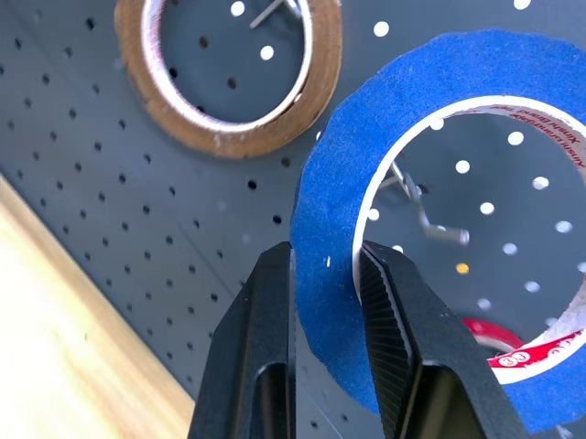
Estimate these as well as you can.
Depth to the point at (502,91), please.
roughly 9.5 centimetres
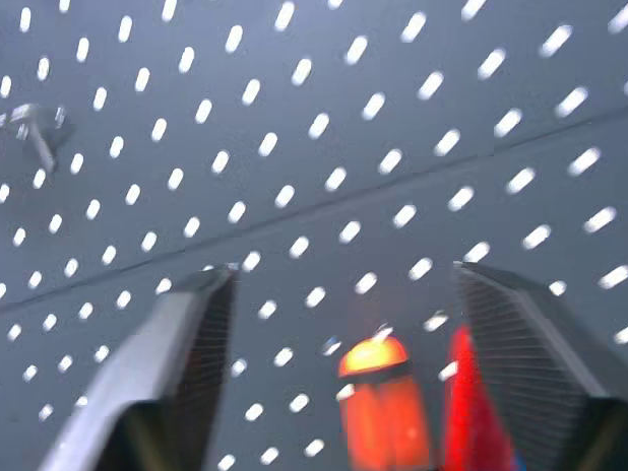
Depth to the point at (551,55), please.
roughly 14.4 centimetres
